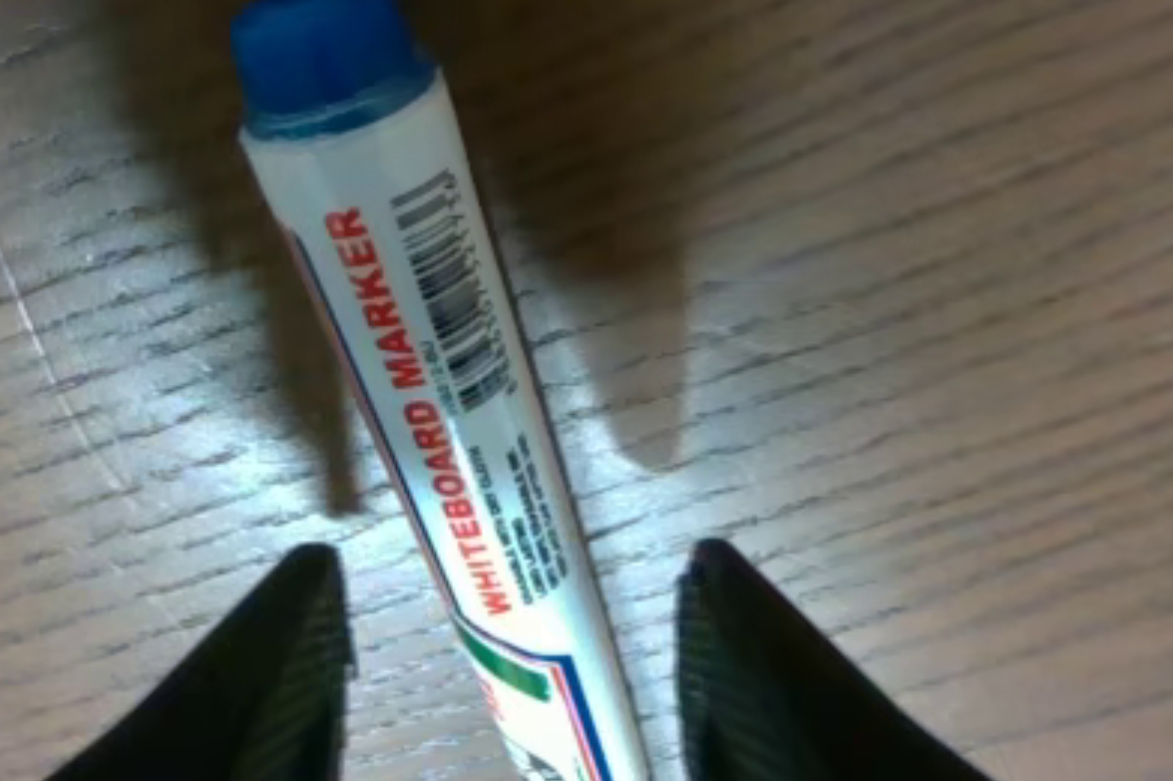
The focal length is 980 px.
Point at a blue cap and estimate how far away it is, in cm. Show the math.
Location: (333, 67)
Opposite edges: (240, 72), (407, 35)
Size in pixels = √((407 − 240)² + (72 − 35)²) = 171 px
Actual size ≈ 1.2 cm
Distance = focal length × actual size ÷ size in pixels = 980 × 1.2 ÷ 171 = 6.9 cm
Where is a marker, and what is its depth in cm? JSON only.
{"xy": [348, 136], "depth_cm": 6.5}
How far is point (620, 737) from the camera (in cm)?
10.2
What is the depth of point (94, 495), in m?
0.097
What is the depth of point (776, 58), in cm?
8.0
